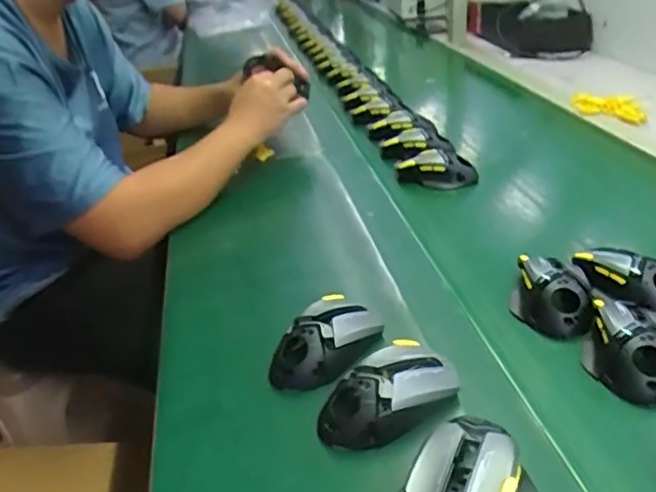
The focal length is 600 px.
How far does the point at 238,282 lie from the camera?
27.64 inches

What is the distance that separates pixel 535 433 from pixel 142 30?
179.3 cm

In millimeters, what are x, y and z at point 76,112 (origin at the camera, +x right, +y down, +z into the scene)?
(-393, -209, 930)

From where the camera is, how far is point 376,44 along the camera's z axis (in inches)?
96.58

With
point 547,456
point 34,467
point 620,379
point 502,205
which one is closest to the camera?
point 547,456

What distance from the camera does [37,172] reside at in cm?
70.4

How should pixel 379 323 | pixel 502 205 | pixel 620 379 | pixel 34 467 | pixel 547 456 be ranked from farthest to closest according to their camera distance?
pixel 502 205
pixel 34 467
pixel 379 323
pixel 620 379
pixel 547 456

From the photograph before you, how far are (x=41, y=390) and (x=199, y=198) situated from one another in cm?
42.7

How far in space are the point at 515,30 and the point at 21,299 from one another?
1118 millimetres

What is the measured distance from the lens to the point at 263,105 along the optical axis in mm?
854

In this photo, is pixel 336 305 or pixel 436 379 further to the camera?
pixel 336 305

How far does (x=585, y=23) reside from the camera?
1347 millimetres

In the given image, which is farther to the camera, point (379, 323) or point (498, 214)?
point (498, 214)

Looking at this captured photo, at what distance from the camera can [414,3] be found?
1.681 metres

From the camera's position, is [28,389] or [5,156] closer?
[5,156]

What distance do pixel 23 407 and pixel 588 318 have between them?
2.769ft

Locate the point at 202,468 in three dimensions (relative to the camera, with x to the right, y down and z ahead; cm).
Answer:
(-9.4, 16.7, 44.8)

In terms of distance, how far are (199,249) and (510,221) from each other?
113.0cm

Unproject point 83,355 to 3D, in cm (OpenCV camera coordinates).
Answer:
(-37.6, 16.8, 91.6)

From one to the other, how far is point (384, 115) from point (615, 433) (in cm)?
65.7

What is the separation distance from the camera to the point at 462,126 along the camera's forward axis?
1532mm

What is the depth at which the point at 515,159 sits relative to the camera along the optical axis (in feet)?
5.087

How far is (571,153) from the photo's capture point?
1483 millimetres
